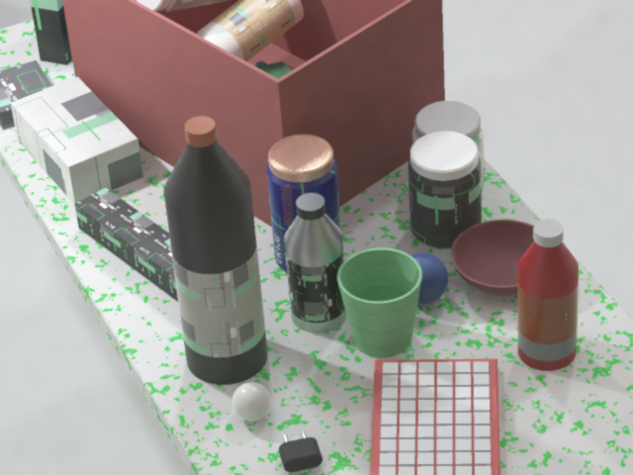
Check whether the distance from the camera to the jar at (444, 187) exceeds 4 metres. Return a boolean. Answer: False
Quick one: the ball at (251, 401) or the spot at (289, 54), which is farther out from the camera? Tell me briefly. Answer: The spot at (289, 54) is farther.
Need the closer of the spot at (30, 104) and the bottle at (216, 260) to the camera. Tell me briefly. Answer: The nearer one is the bottle at (216, 260).
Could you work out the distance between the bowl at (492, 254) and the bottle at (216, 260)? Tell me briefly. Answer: Just about 0.38 metres.
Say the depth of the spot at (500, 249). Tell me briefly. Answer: 2.40 metres from the camera.
